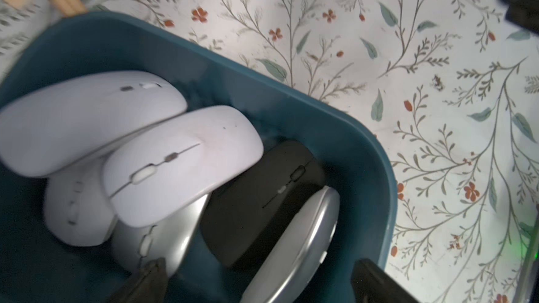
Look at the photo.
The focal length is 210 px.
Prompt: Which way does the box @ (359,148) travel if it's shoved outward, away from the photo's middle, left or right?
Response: Right.

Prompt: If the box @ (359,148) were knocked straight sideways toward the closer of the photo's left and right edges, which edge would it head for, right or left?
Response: Right.

